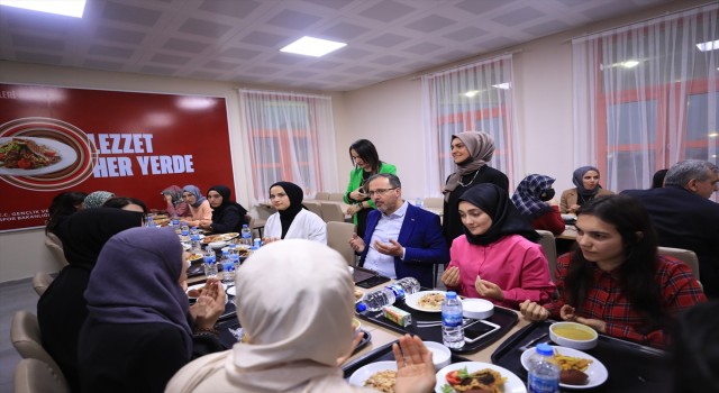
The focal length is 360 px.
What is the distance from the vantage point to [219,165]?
6.50 meters

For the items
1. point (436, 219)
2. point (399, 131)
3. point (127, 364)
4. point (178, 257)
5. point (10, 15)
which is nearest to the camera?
point (127, 364)

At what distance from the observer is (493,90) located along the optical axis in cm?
548

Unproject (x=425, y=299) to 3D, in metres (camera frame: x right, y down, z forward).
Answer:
(0.31, 0.48, 1.67)

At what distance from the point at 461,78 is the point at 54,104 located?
19.7 feet

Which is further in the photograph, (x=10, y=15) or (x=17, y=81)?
(x=17, y=81)

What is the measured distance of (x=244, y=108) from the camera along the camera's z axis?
21.7 ft

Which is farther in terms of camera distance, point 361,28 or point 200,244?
point 361,28

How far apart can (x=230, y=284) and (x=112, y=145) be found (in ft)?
15.3

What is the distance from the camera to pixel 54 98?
5.00 meters

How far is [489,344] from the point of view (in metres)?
1.27

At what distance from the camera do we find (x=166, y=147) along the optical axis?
235 inches

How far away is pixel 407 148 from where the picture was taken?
22.8 feet

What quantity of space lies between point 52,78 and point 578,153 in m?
7.26

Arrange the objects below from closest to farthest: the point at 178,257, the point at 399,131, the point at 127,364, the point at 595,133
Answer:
the point at 127,364
the point at 178,257
the point at 595,133
the point at 399,131

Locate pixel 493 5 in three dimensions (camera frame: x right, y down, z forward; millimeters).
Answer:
(1427, -2036, 3807)

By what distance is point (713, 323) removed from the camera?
378mm

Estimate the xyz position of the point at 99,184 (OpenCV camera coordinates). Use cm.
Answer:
(-394, -18, 543)

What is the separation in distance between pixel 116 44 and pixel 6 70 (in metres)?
1.79

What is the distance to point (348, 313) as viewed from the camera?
2.49 ft

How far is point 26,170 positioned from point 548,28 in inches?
286

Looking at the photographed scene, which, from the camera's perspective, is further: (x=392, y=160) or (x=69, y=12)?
(x=392, y=160)

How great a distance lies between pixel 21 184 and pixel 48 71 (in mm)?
1603
